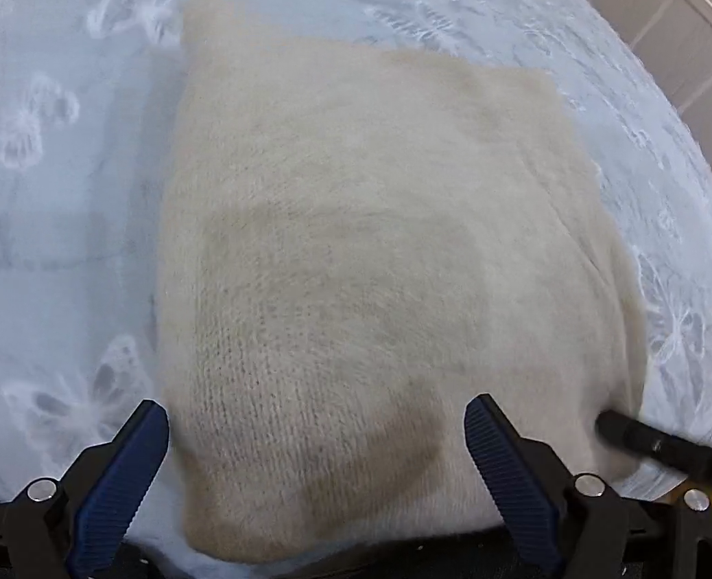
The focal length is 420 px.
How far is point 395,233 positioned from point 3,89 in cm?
27.3

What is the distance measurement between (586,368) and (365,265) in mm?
128

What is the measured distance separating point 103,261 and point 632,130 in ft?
2.12

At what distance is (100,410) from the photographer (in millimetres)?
147

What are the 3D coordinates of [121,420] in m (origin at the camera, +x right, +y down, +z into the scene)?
(-0.096, 0.056, 0.149)

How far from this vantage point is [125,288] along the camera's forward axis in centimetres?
17.1

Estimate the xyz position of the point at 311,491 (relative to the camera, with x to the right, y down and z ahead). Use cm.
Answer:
(-1.2, 6.1, 11.6)

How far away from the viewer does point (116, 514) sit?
7.0 centimetres

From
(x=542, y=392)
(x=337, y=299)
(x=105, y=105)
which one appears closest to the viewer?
(x=337, y=299)

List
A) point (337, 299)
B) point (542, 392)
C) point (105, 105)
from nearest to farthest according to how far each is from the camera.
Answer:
point (337, 299), point (542, 392), point (105, 105)

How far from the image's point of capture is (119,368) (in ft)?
0.52

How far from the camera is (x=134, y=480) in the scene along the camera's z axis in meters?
0.08

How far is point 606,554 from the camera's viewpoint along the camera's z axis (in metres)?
0.05

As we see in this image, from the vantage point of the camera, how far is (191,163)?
0.15 metres

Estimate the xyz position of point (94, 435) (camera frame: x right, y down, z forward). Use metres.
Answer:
(-0.107, 0.062, 0.141)

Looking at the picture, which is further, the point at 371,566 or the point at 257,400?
the point at 371,566

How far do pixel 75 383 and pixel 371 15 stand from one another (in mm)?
392

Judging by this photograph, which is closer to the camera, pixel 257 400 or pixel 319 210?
pixel 257 400

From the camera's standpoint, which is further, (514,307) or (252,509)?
(514,307)

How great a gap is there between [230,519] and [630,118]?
0.70 metres

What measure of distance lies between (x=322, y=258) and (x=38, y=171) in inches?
6.80

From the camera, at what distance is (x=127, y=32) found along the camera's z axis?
0.24 m

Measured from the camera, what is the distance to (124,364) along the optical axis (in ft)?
0.52
